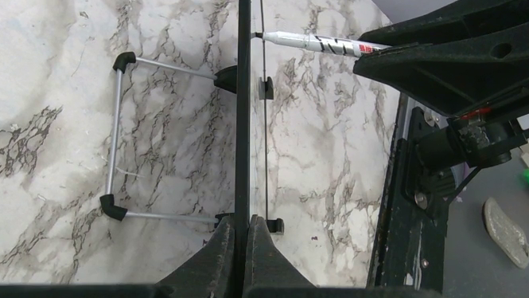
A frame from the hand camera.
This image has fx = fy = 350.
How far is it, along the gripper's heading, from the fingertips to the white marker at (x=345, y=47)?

12.4cm

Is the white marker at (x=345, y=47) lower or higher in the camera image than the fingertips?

Higher

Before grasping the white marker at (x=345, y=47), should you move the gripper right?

Yep

